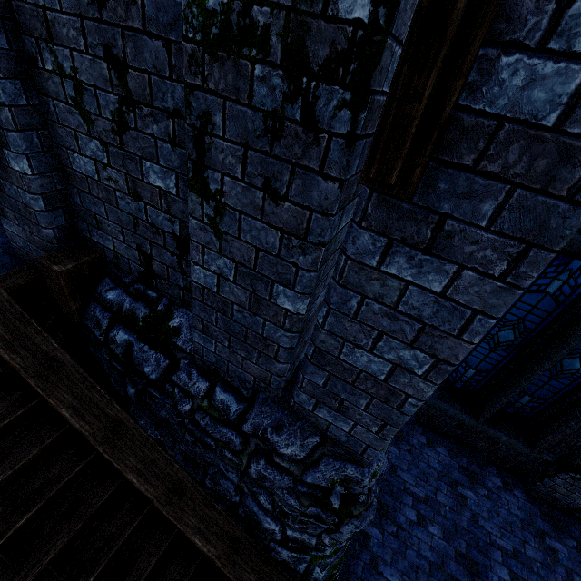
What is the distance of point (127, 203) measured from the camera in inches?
105

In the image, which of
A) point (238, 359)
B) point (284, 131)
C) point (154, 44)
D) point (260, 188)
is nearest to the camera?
point (284, 131)

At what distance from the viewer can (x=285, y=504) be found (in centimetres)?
286

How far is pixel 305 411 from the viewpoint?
2490 mm

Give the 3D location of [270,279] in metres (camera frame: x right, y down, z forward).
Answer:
(-0.13, -0.07, 1.91)

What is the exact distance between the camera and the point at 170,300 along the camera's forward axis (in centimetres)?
314

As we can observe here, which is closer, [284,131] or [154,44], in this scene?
[284,131]

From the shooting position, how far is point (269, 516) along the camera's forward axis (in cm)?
309

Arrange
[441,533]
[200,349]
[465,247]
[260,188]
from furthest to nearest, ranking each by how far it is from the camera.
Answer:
[441,533], [200,349], [260,188], [465,247]

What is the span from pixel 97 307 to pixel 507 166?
3751mm

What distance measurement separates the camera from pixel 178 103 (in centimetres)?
191

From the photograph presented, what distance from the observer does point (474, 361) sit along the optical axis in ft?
18.2

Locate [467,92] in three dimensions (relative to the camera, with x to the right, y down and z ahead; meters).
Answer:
(0.63, -0.70, 1.03)

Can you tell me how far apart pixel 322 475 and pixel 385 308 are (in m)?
1.78

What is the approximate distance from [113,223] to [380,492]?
232 inches

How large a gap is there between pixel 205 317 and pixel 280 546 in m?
2.77

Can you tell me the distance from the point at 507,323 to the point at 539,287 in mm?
790

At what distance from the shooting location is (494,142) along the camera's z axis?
106cm

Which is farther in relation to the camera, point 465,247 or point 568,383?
point 568,383

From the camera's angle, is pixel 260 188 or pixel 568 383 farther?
pixel 568 383

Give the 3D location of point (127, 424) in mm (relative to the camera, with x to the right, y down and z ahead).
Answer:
(-1712, 1407, 3053)

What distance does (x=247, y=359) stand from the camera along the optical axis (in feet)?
8.23

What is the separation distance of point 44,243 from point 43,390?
1.59 metres
